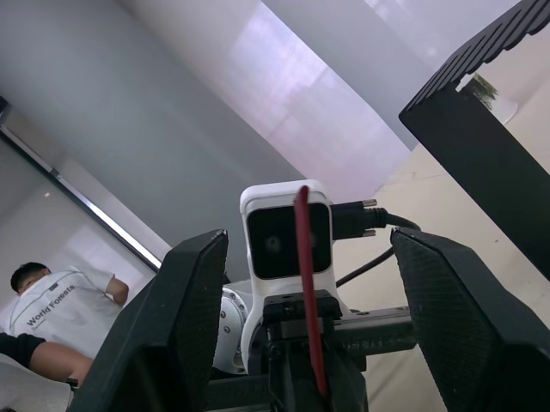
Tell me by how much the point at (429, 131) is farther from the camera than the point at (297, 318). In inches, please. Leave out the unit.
1.9
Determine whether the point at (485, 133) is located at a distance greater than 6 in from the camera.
yes
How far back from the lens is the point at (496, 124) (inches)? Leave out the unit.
8.0
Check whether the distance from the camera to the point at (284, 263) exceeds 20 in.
no
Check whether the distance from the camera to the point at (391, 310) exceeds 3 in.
yes
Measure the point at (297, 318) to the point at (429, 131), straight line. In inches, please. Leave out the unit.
5.3
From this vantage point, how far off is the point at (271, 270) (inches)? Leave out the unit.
7.2
